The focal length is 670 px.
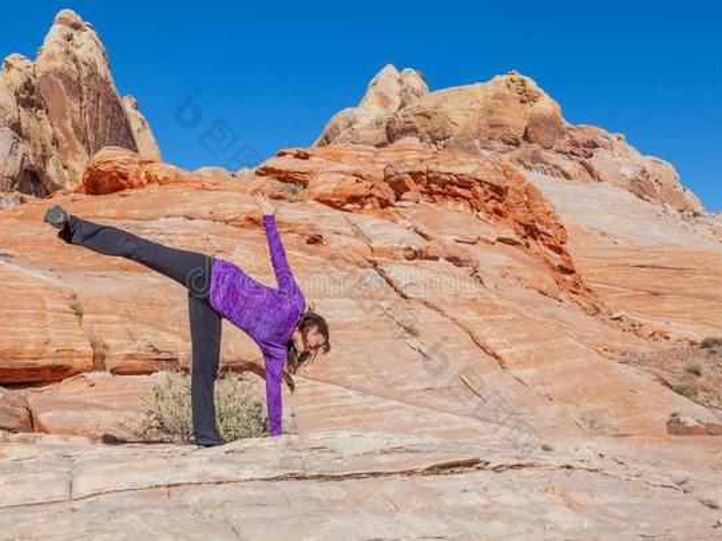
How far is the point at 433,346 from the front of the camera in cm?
1483

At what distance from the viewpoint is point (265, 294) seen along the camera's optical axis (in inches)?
210

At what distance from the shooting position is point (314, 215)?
64.1 ft

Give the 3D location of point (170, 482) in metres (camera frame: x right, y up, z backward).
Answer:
(-1.44, -1.61, -5.04)

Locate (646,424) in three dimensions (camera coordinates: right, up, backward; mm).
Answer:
(5985, -3225, -14081)

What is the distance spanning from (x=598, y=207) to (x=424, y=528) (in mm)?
49440

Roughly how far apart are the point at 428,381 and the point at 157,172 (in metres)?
12.9

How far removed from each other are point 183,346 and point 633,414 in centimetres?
962

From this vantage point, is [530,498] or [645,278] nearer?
[530,498]

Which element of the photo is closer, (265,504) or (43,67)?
(265,504)

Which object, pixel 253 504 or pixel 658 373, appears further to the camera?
pixel 658 373

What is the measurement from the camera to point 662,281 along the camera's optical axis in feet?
117

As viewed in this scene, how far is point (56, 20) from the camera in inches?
2458

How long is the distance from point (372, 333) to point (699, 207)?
6565 centimetres

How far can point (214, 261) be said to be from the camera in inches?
212

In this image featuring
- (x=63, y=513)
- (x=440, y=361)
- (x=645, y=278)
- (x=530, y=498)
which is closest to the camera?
(x=63, y=513)

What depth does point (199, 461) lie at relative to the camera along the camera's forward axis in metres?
5.48

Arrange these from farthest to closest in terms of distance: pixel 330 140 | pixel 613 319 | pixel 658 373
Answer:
1. pixel 330 140
2. pixel 613 319
3. pixel 658 373

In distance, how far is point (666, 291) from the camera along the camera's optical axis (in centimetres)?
3457

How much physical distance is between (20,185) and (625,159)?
5334 cm

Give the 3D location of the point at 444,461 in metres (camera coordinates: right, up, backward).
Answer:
(0.78, -1.78, -6.24)

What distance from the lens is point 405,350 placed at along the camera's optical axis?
47.0 feet

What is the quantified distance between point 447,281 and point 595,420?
514cm
